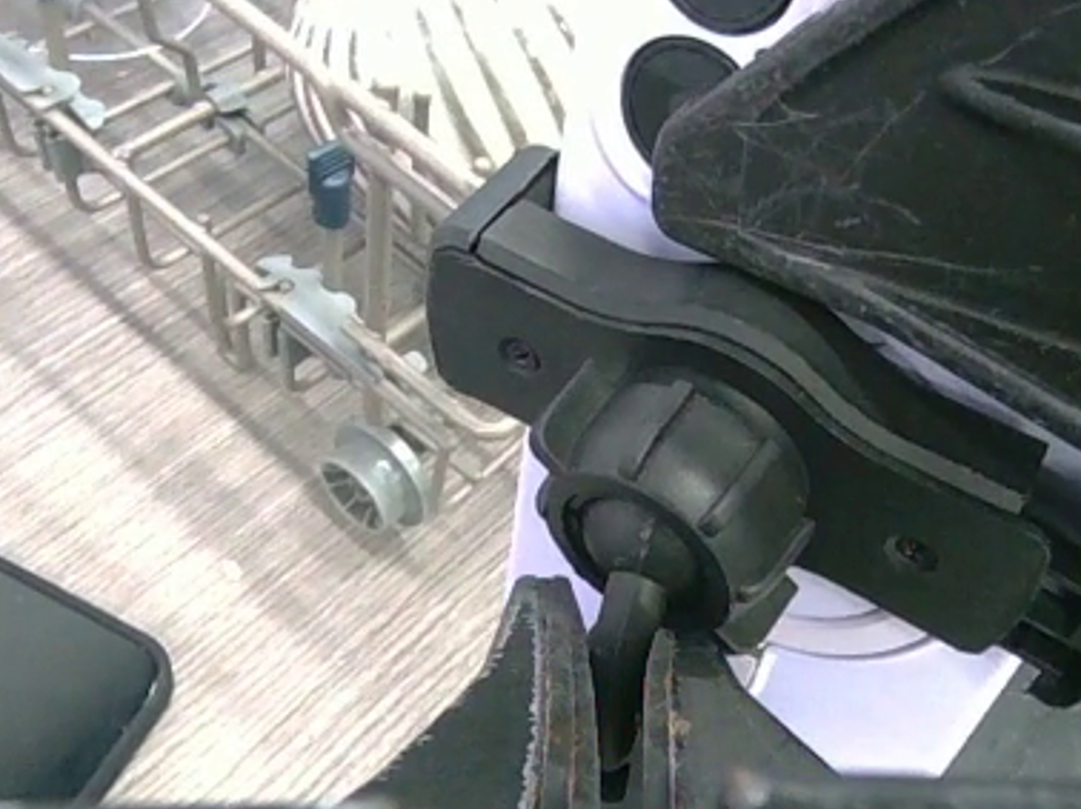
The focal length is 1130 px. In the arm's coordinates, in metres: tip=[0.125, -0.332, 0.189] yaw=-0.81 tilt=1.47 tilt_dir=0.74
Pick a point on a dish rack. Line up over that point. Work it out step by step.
Dish rack: pixel (178, 124)
Going straight down, the gripper lands at: (618, 626)
Error right in the image ≈ -0.111 m
Error up in the image ≈ 0.212 m
Image right, in the arm's axes = (cos(yaw), sin(yaw)) = (cos(-0.81), sin(-0.81)) = (0.689, -0.724)
Image up, in the arm's axes = (-sin(yaw), cos(yaw)) = (0.724, 0.689)
Move = error right * image right + error up * image up = -0.111 * (0.689, -0.724) + 0.212 * (0.724, 0.689) = (0.077, 0.226) m
Goal = tip + move = (0.125, -0.332) + (0.077, 0.226) = (0.202, -0.106) m
Distance to move = sqrt(0.077^2 + 0.226^2) = 0.239 m
Already lined up (within 0.02 m)? 0.239 >= 0.02, so no
